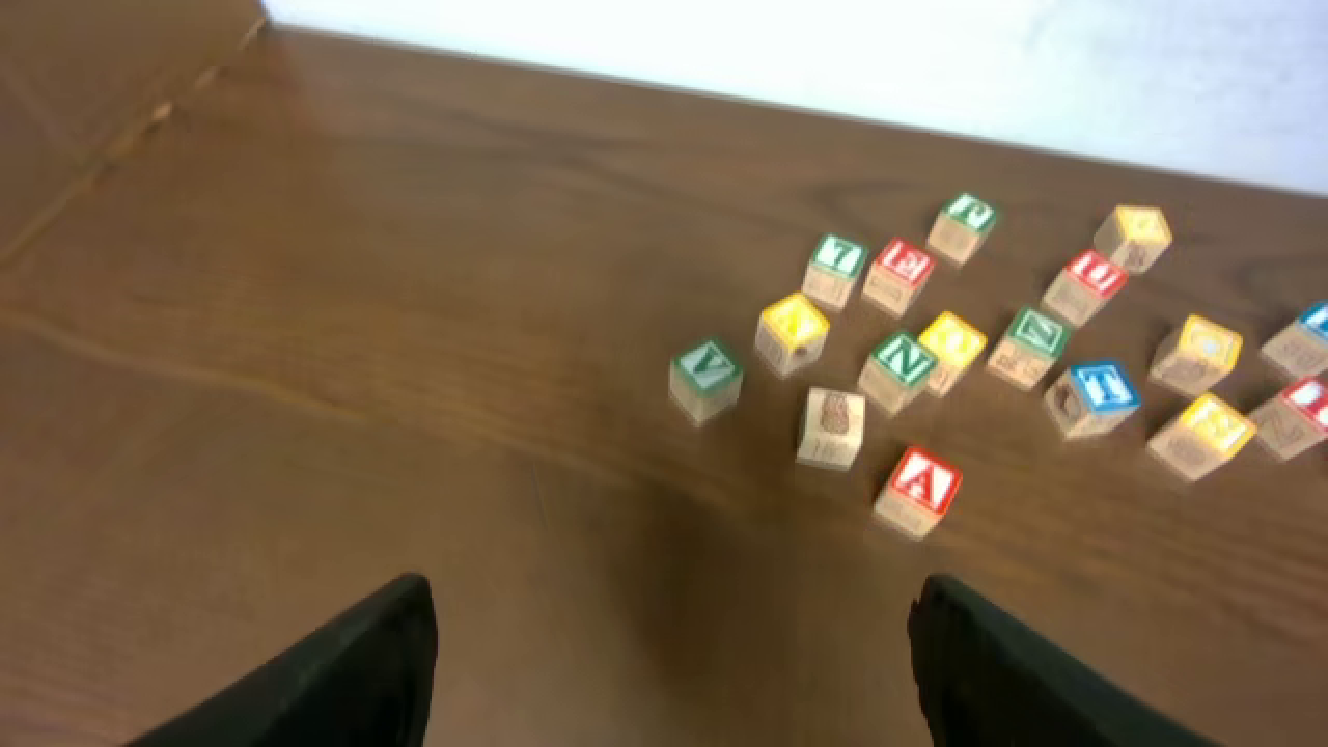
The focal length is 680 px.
Width-wise, the cube at (916, 499) comes in at 0.03 m.
Seen from the camera, the cube at (916, 499) lies at a depth of 0.33 m.
